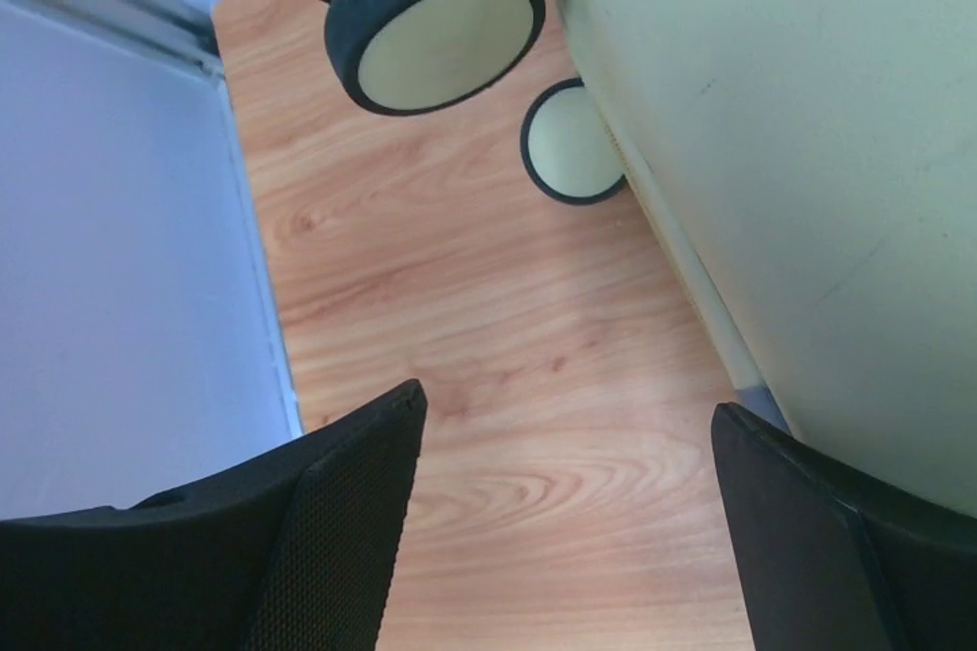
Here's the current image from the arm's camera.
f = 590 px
Measured along the approach axis, the fingertips are short of the cream-and-black wheel @ (570,155) by 188 millimeters.
